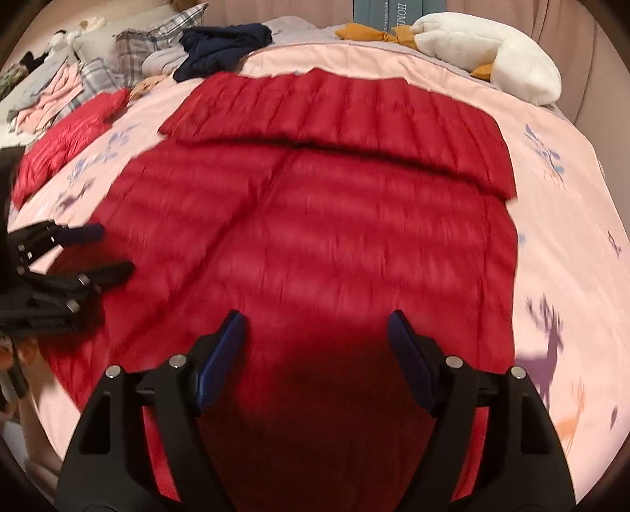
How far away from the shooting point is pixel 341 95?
0.718ft

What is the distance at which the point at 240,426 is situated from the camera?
9.2 cm

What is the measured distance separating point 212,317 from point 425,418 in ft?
0.42

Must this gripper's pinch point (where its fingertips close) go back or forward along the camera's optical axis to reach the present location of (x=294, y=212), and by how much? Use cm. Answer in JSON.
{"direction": "forward", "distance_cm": 3.4}

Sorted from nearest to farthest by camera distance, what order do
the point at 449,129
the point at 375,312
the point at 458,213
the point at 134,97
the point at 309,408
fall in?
1. the point at 309,408
2. the point at 375,312
3. the point at 458,213
4. the point at 449,129
5. the point at 134,97

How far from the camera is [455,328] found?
0.11 metres

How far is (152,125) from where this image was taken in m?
0.37

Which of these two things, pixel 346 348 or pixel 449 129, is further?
pixel 449 129

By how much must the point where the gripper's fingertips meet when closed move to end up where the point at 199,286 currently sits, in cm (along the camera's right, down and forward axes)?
(-7.3, -1.4, 0.7)

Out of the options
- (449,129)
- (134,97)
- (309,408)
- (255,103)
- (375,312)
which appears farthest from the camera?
(134,97)

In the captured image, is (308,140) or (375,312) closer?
(375,312)

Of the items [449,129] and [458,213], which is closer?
[458,213]

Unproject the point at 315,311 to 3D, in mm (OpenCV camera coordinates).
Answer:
(0, 32, 124)

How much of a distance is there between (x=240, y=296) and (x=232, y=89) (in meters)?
0.27

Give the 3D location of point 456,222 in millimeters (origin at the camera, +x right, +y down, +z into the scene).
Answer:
(100, -20, 151)

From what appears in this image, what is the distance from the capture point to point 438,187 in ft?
0.56

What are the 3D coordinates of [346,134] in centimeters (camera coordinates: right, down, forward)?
(2.6, -9.9, 18.9)

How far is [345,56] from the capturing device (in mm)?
448

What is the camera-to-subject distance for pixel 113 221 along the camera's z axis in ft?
0.56

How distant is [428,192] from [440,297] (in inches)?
3.33

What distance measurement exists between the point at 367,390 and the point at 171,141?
12.46 inches

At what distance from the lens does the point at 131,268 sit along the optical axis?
5.40 inches

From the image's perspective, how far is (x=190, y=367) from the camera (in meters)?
0.07

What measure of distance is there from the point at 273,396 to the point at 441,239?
137 millimetres

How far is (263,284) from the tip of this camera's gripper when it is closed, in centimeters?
3.5

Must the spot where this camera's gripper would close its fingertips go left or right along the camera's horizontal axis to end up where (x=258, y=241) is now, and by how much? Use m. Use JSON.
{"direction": "left", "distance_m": 0.038}

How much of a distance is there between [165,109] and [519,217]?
68.1 cm
